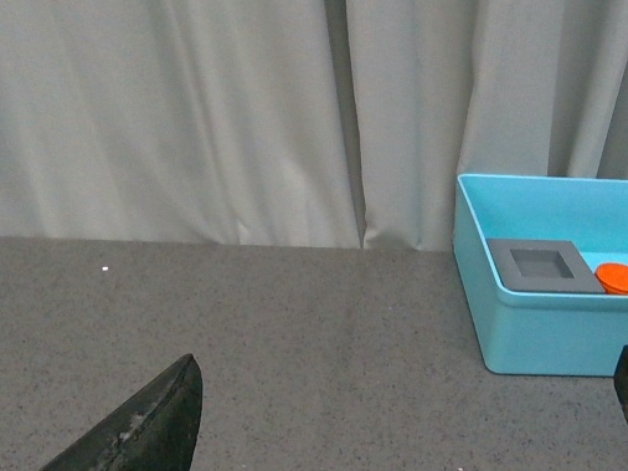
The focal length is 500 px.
* **measured fingertip distance to the box at (531, 332) (cm):** 35.4
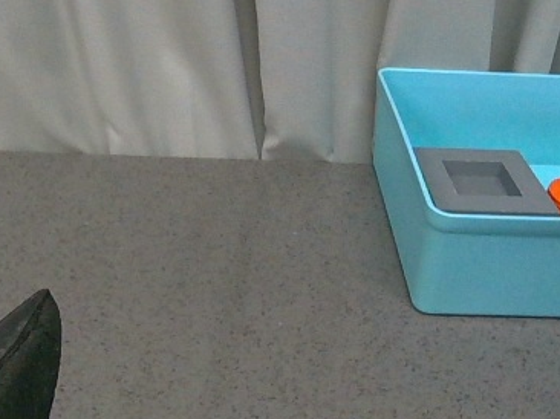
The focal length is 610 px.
* **measured fingertip distance to the box at (470, 263) (cm):** 35.7
